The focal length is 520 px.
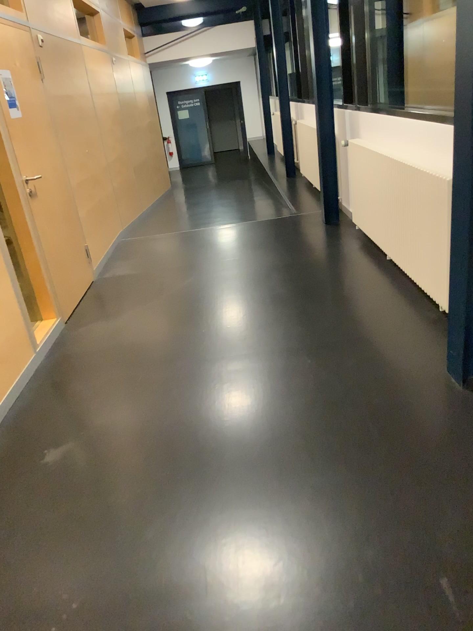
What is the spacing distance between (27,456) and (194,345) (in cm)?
117

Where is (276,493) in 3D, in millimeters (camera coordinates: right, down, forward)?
(152, 690, 1956)

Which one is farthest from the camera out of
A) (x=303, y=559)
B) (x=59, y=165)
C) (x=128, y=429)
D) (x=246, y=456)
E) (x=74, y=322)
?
(x=59, y=165)

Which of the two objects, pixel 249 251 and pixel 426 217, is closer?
pixel 426 217

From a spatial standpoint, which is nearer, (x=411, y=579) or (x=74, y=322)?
(x=411, y=579)

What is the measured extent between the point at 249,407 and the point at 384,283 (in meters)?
1.67

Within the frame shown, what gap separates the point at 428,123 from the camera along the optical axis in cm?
311

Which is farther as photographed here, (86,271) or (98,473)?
(86,271)

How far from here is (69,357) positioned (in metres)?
3.28

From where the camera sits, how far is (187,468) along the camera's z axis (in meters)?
2.15

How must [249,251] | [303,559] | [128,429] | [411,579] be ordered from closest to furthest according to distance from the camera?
[411,579]
[303,559]
[128,429]
[249,251]

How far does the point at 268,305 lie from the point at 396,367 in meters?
1.17

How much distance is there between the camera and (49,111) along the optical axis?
13.6 ft

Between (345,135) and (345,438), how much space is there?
3.57m

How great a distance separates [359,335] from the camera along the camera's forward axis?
3.02 meters

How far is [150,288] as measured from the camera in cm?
431

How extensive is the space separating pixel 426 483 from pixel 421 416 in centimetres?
41

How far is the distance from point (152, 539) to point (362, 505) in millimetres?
743

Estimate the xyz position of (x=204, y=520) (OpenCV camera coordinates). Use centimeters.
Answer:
(-11, 76, 188)

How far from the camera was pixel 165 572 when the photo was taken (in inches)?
66.8

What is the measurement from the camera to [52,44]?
4.42m

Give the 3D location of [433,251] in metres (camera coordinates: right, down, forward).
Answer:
(1.08, -0.31, 2.85)

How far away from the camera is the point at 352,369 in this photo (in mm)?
2678
